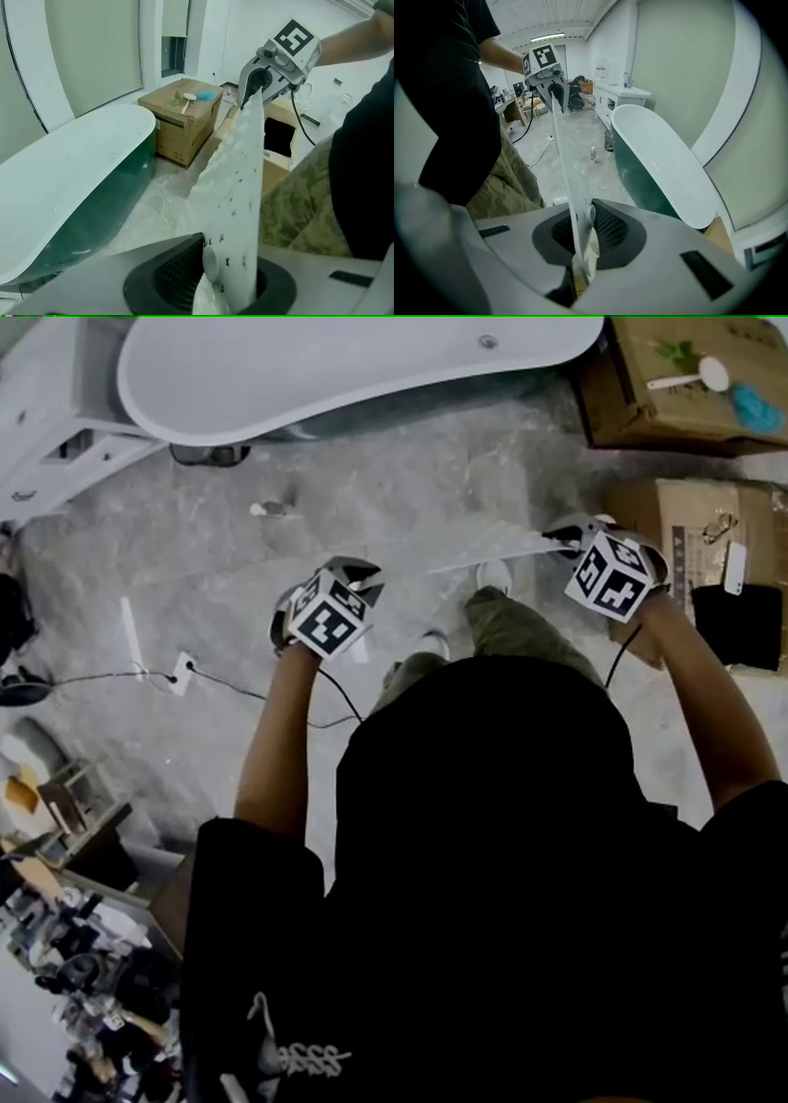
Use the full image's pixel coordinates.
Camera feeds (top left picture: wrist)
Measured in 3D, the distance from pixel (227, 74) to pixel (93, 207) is 361.7 centimetres.
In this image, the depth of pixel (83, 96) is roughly 95.6 centimetres.
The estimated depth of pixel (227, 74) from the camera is 309.4 centimetres.
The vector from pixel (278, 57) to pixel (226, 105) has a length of 260.7 centimetres.
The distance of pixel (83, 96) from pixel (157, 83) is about 80.9 centimetres.
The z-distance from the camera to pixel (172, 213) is 105.4 centimetres.
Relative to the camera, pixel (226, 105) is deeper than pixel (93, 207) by 213.6 centimetres.
